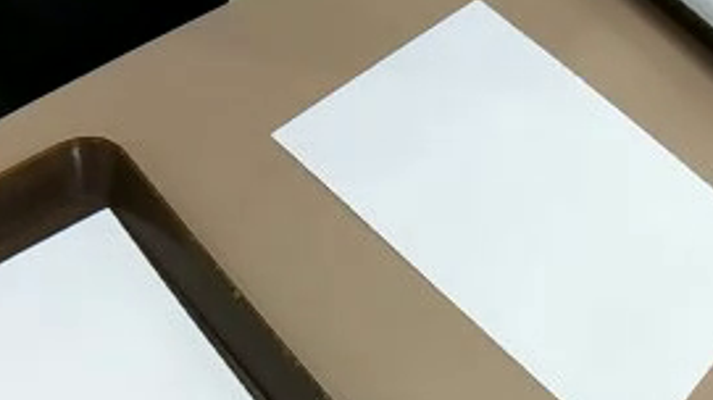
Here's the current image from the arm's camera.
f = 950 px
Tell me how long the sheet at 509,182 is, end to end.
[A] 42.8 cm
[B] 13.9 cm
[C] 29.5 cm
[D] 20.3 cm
[C] 29.5 cm
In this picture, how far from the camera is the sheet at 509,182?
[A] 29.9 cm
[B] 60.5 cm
[B] 60.5 cm
